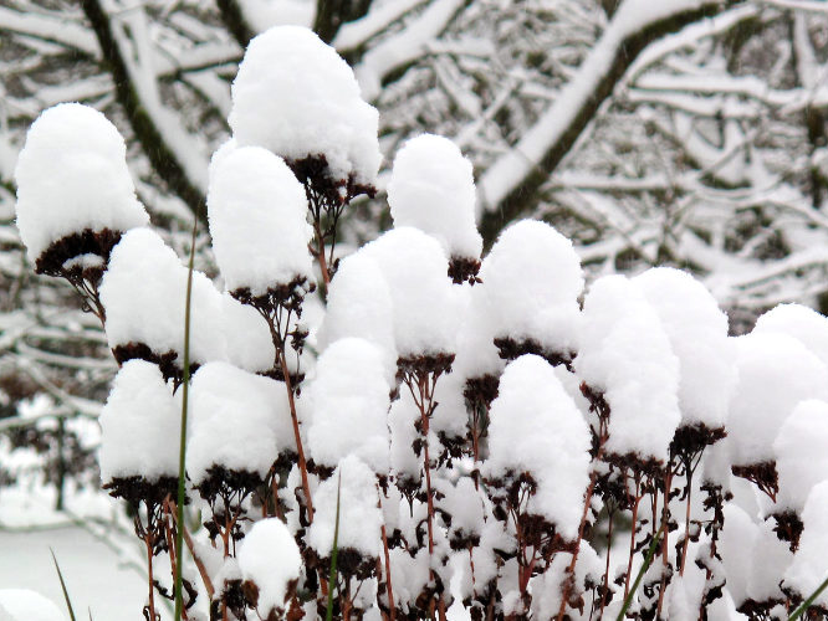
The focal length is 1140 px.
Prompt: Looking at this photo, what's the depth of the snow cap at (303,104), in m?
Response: Roughly 0.700 m.

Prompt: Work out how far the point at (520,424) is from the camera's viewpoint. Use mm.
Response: Close to 653 mm.

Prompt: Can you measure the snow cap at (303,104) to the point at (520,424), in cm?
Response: 23.9 cm or so.

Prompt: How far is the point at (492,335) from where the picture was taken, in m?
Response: I'd estimate 0.758 m.

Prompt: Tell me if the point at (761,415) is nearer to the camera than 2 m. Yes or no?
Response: yes

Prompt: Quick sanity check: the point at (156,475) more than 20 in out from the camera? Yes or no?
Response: yes

